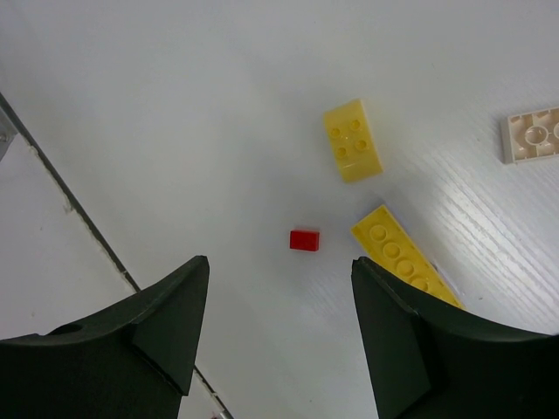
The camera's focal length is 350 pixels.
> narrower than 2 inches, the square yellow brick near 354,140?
yes
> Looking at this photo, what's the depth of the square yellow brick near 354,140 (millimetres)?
It's about 266 millimetres away.
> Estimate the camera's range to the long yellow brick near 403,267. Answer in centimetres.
25.0 centimetres or so.
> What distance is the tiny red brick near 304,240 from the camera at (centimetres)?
29.8 centimetres from the camera.
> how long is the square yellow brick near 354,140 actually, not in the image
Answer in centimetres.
About 6.1 centimetres.
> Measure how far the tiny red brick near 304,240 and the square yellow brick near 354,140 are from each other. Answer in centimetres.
Just about 9.4 centimetres.
